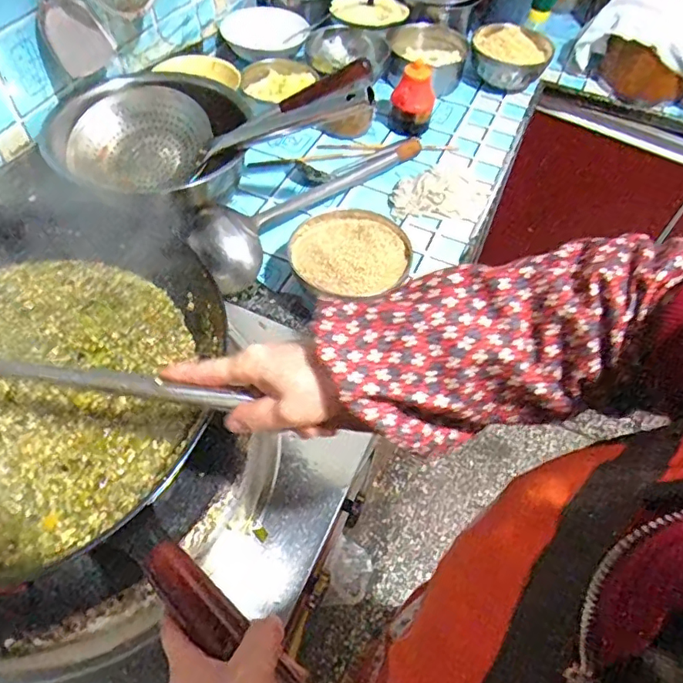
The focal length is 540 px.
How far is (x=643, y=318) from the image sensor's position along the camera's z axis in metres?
0.317

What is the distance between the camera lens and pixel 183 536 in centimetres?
48.2

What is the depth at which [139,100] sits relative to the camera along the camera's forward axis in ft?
2.434

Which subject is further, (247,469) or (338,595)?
(338,595)

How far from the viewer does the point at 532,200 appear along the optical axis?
1.427 metres

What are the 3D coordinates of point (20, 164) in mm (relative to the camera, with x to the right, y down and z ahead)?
(-422, -232, 714)

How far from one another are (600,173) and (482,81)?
1.404 ft

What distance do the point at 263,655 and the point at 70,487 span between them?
226mm

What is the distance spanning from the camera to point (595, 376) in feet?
1.081

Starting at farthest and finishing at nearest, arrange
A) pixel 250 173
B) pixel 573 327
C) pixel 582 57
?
pixel 582 57 > pixel 250 173 > pixel 573 327

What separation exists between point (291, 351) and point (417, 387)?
0.085 m

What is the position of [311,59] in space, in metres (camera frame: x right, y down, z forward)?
(-0.054, -0.498, 0.961)

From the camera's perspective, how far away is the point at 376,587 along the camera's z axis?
1241 millimetres

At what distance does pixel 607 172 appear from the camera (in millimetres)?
1230

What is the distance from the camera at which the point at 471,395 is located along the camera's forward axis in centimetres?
34.5

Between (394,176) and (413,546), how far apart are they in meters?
0.892

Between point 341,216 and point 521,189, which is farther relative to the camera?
point 521,189

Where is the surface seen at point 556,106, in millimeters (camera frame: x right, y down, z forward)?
(438, -477, 1104)

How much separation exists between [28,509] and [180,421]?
13.1cm

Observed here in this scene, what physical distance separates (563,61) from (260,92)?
61.4cm

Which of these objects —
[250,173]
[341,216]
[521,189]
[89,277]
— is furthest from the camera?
[521,189]

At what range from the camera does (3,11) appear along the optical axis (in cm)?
63.2

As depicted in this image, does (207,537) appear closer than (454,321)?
No
